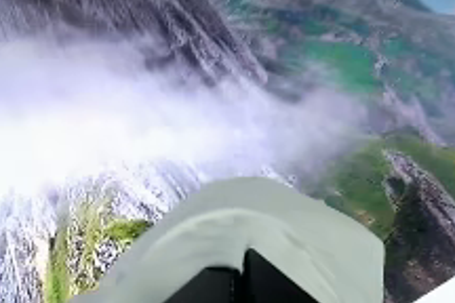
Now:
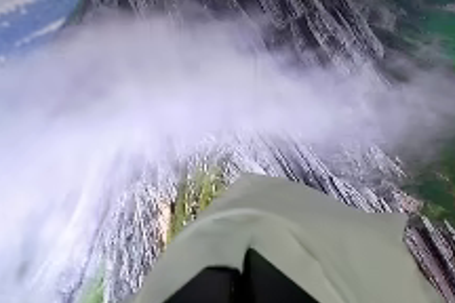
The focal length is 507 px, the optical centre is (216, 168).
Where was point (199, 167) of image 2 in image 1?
[82, 198]
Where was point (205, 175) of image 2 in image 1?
[91, 207]
